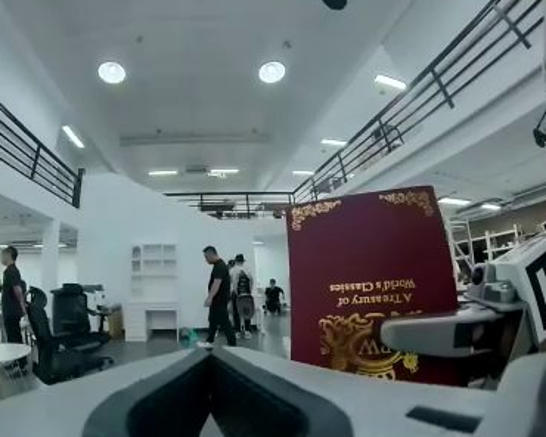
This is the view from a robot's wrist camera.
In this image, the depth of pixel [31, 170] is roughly 2.4 m.
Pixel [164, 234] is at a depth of 4.3 m.
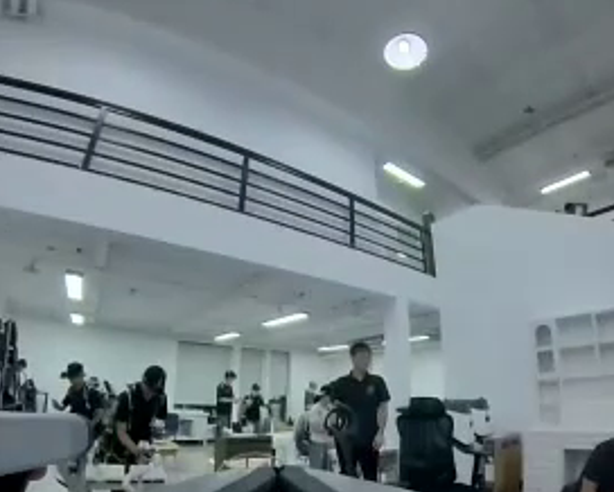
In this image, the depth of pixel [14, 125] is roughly 2.6 m.
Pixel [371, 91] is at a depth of 5.6 m.
